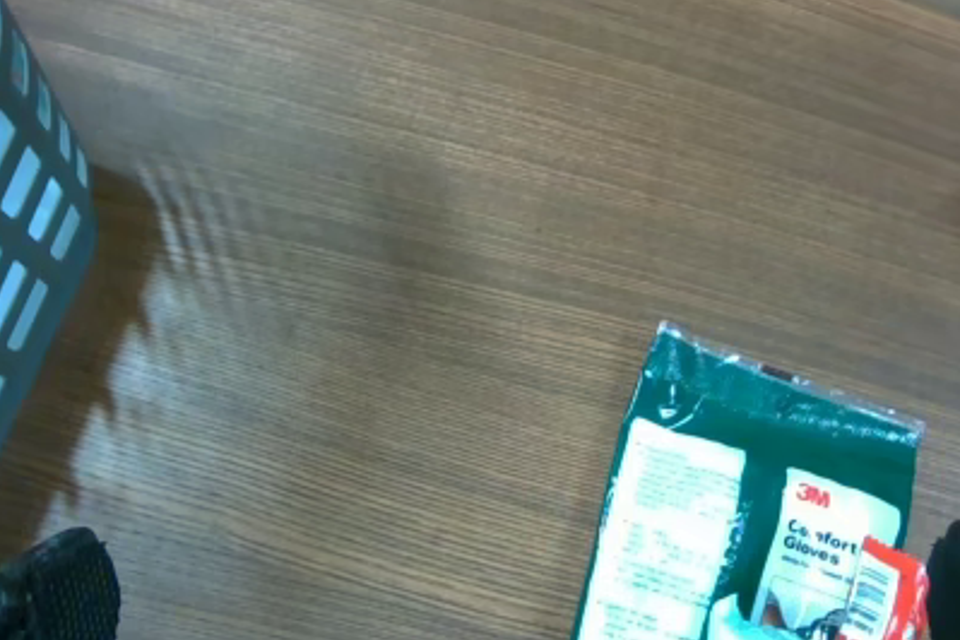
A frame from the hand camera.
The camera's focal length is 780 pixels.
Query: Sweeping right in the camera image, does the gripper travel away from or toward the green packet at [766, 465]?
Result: toward
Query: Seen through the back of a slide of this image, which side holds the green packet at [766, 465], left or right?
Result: left
